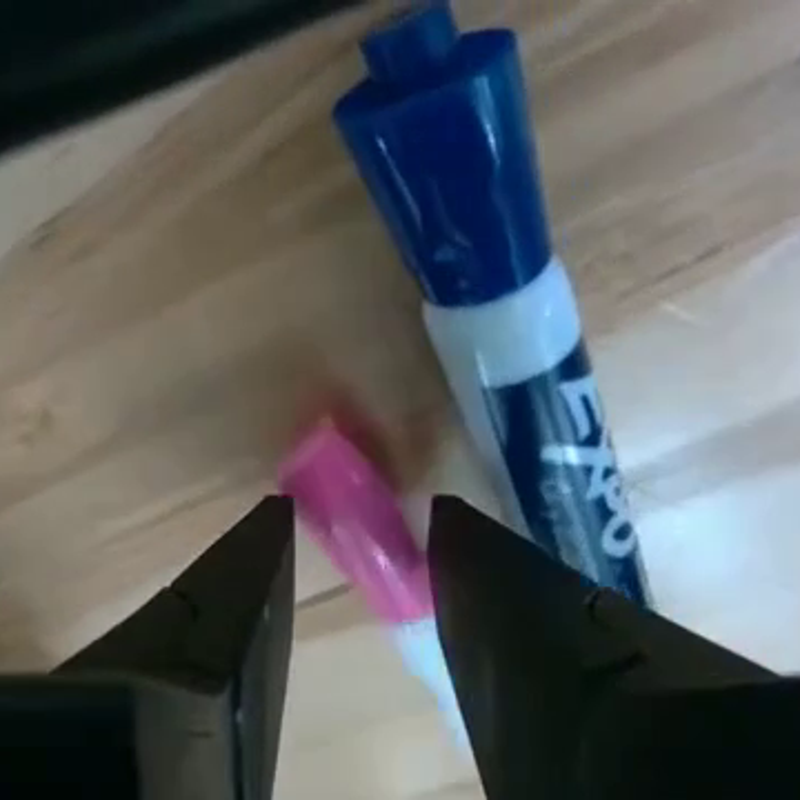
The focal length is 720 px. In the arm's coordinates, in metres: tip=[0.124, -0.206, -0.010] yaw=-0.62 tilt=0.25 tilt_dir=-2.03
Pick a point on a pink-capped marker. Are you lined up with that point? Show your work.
Pink-capped marker: at (350, 523)
Spot straight below the gripper: (367, 532)
Error right in the image ≈ -0.003 m
Error up in the image ≈ 0.004 m
Image right, in the arm's axes = (cos(yaw), sin(yaw)) = (cos(-0.62), sin(-0.62)) = (0.814, -0.581)
Image up, in the arm's axes = (-sin(yaw), cos(yaw)) = (0.581, 0.814)
Move = error right × image right + error up × image up = -0.003 × (0.814, -0.581) + 0.004 × (0.581, 0.814) = (0.000, 0.005) m
New position = tip + move = (0.124, -0.206) + (0.000, 0.005) = (0.124, -0.201) m
Length of the move = √(0.000² + 0.005²) = 0.005 m
Lined up (within 0.02 m)? 0.005 < 0.02, so yes
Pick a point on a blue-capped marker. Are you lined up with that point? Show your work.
Blue-capped marker: at (496, 334)
Spot straight below the gripper: (367, 532)
Error right in the image ≈ 0.011 m
Error up in the image ≈ 0.041 m
Image right, in the arm's axes = (cos(yaw), sin(yaw)) = (cos(-0.62), sin(-0.62)) = (0.814, -0.581)
Image up, in the arm's axes = (-sin(yaw), cos(yaw)) = (0.581, 0.814)
Move = error right × image right + error up × image up = 0.011 × (0.814, -0.581) + 0.041 × (0.581, 0.814) = (0.033, 0.027) m
New position = tip + move = (0.124, -0.206) + (0.033, 0.027) = (0.157, -0.179) m
Length of the move = √(0.033² + 0.027²) = 0.043 m
Lined up (within 0.02 m)? 0.043 ≥ 0.02, so no
